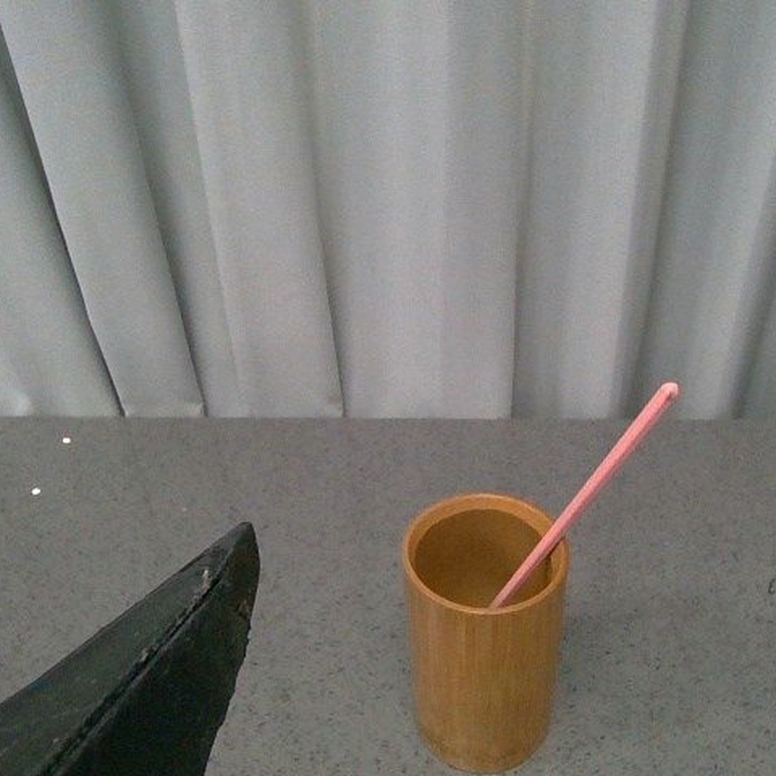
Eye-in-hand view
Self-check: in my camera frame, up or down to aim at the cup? down
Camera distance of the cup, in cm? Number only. 29.3
